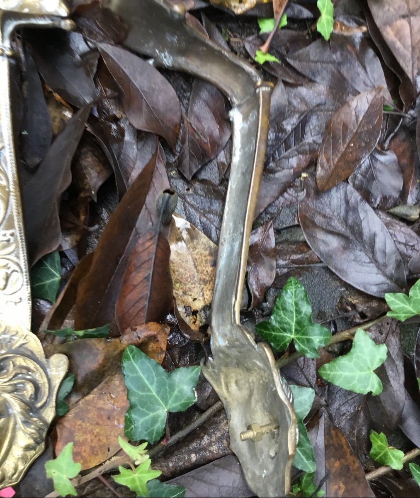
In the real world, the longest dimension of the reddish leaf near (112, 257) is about 94mm.
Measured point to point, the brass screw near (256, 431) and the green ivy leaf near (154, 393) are 51mm apart.
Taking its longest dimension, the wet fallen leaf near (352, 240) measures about 72mm.
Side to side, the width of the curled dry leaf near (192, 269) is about 23mm.
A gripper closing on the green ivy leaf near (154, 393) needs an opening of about 36mm.
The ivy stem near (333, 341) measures 4mm across.
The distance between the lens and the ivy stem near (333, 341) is 278mm.
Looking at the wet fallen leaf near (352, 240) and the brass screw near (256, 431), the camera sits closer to the brass screw.
